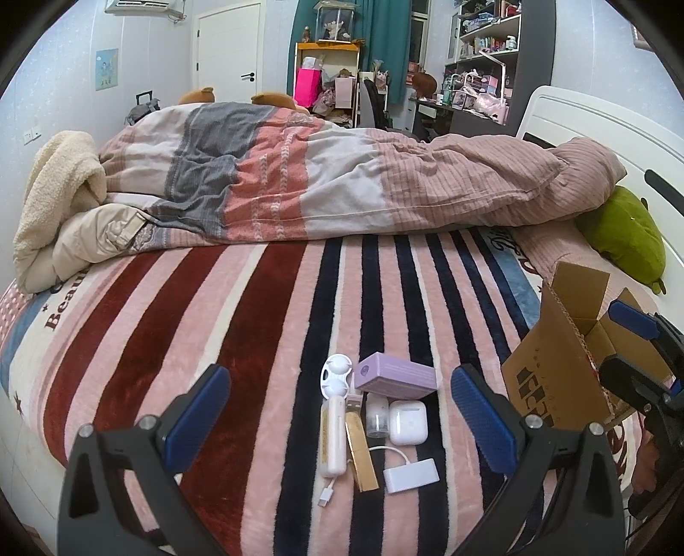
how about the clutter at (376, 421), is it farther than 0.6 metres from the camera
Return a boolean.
false
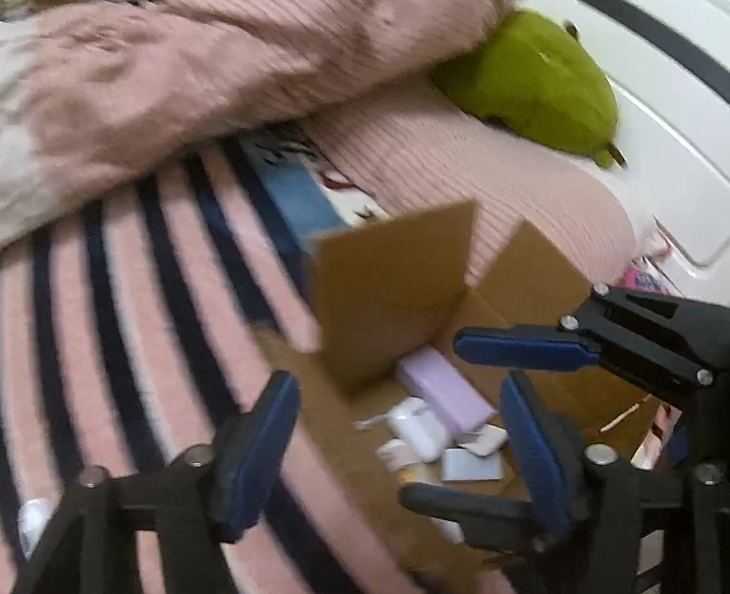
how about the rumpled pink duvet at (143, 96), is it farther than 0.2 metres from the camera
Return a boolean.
true
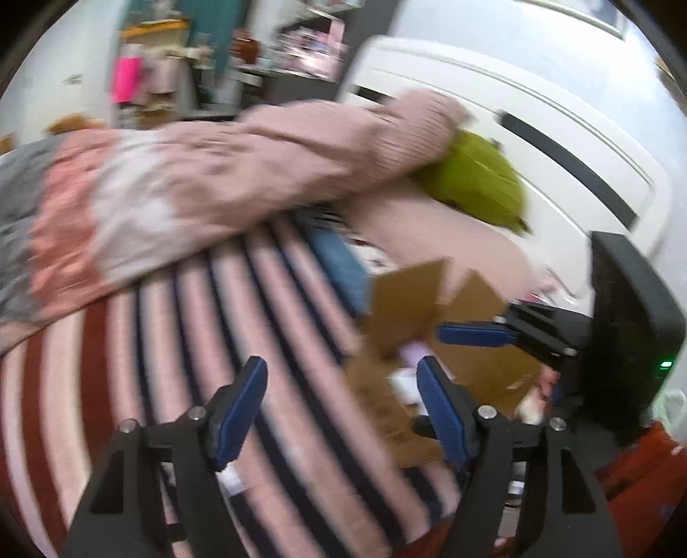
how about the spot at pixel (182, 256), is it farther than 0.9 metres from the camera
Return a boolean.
false
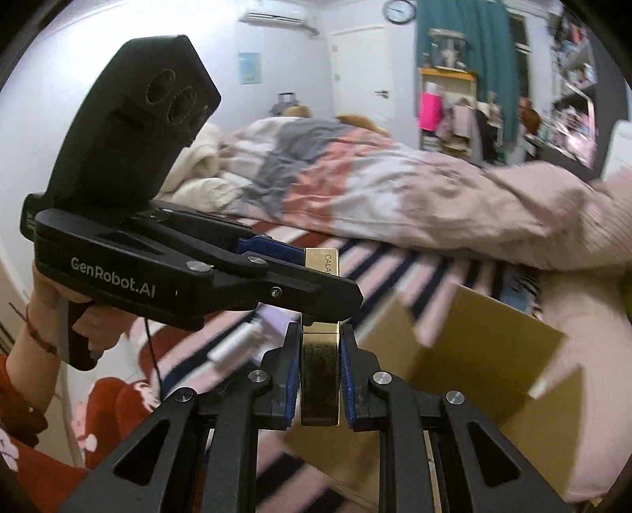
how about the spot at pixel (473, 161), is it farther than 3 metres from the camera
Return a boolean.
false
